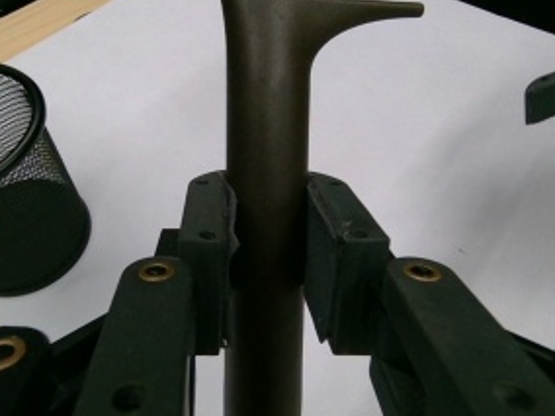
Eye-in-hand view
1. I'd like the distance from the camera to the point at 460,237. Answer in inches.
11.3 inches.
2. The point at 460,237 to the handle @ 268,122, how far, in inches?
9.5 inches.
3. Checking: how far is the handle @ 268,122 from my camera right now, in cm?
7.9 centimetres.
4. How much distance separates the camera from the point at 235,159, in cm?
8.2 centimetres.
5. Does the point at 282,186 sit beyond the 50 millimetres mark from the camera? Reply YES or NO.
YES.
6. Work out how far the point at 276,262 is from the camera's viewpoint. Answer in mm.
89 millimetres.
